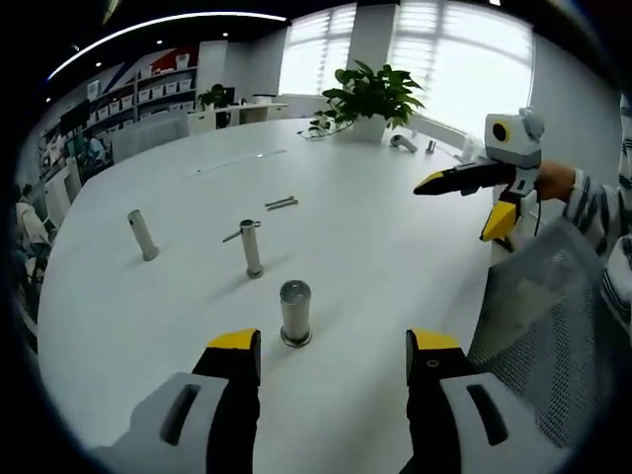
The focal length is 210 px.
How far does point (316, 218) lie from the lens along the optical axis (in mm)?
302

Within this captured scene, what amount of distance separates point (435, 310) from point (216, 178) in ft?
1.475

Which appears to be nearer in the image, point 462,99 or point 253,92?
point 462,99

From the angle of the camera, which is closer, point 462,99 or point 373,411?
point 373,411

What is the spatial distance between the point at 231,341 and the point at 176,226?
0.826ft

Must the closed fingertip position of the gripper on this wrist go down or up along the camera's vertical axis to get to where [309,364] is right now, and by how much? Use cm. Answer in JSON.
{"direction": "down", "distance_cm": 4.0}

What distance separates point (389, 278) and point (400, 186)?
0.294 meters

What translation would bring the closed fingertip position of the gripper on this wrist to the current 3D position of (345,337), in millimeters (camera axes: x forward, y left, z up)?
(54, -10, -25)

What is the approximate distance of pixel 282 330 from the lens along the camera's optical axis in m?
0.164

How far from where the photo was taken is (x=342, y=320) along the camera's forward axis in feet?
0.599

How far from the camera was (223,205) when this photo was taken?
303 mm

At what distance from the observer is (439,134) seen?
1.873 m

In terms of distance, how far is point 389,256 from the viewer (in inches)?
10.23

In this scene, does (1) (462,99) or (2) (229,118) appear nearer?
(1) (462,99)

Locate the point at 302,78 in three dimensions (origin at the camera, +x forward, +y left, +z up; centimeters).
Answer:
(276.8, 46.9, 279.8)

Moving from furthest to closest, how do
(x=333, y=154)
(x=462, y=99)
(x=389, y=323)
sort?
(x=462, y=99) > (x=333, y=154) > (x=389, y=323)

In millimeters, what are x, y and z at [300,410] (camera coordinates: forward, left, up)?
(115, 21, -124)

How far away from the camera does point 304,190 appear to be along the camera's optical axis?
1.213ft

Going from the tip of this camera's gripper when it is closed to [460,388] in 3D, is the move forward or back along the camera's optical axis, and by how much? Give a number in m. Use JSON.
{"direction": "back", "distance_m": 0.065}

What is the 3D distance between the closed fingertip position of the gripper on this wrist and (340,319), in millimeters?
70

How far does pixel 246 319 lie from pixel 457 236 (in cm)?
34.7

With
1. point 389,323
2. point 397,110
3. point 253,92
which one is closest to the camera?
point 389,323

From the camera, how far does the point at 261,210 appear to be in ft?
0.995

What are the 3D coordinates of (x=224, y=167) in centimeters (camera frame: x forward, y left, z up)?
(43.0, 25.0, 17.6)

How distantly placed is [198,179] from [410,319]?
1.506ft

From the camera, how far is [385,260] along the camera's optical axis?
0.253 m

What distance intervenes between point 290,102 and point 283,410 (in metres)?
4.032
